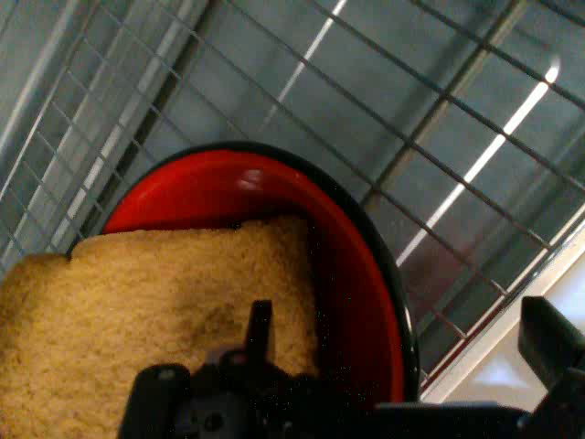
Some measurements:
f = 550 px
From where the picture was taken, the spot at pixel (545,47) is about 25 centimeters away.
The spot at pixel (478,222) lies at roughly 26 centimeters from the camera.
The depth of the spot at pixel (220,293) is 22 centimeters.
The distance between the lens and the spot at pixel (561,133) is 25 centimeters.
In camera coordinates, the spot at pixel (196,310) has a depth of 22 centimeters.
The estimated depth of the spot at pixel (130,253) from the camera is 23 centimeters.
The straight-line distance between the spot at pixel (220,293) and the spot at pixel (478,222) is 13 centimeters.
The spot at pixel (508,41) appears at a camera distance of 26 centimeters.
